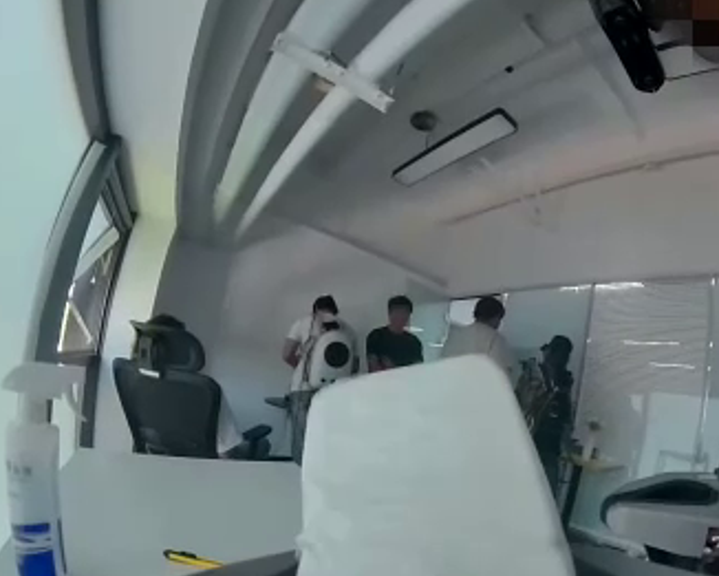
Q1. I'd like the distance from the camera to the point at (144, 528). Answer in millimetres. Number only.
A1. 406

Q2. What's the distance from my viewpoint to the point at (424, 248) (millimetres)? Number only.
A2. 4653

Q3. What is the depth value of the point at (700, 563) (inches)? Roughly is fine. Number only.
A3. 4

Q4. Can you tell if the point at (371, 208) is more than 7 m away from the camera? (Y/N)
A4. N

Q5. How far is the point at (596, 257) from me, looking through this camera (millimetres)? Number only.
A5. 2740

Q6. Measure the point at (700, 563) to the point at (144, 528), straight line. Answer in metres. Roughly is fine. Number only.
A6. 0.69

